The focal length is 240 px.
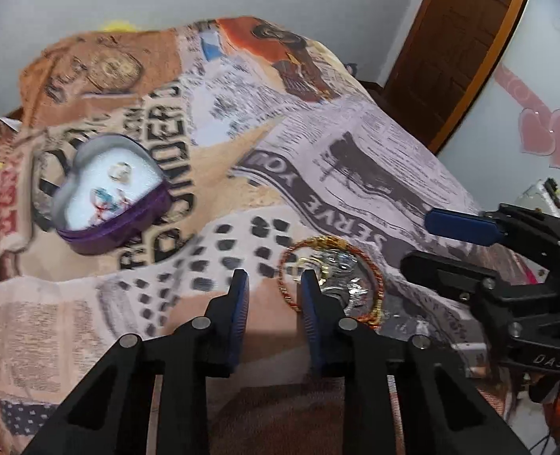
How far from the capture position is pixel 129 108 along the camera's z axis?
0.723 ft

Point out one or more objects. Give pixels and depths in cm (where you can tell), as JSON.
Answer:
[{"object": "open purple heart-shaped tin", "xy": [113, 198], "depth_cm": 15.2}, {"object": "wooden door", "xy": [457, 40]}, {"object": "printed bedspread", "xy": [354, 167], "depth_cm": 22.4}, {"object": "orange-and-gold bangle", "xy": [330, 273]}]

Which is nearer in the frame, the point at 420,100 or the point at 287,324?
the point at 287,324

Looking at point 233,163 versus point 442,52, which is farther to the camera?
point 442,52

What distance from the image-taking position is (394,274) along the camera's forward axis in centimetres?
14.1

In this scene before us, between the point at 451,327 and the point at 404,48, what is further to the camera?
the point at 404,48

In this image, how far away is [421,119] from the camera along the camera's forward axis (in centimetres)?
159.2

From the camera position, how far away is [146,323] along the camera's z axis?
0.424 ft

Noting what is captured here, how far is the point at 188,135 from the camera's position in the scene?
22.3 cm

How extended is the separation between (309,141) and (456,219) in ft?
0.45

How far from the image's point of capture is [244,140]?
0.21 metres

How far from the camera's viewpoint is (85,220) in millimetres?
138

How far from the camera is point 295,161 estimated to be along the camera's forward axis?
0.18m

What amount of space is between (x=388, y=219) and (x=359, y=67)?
2.06m

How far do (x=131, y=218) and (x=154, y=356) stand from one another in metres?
0.12

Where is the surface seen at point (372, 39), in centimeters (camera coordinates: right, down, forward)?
(75.2, -148.4, 140.6)

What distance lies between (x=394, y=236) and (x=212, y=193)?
0.456ft

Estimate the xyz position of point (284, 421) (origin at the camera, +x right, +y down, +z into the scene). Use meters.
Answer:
(0.002, 0.087, 0.083)
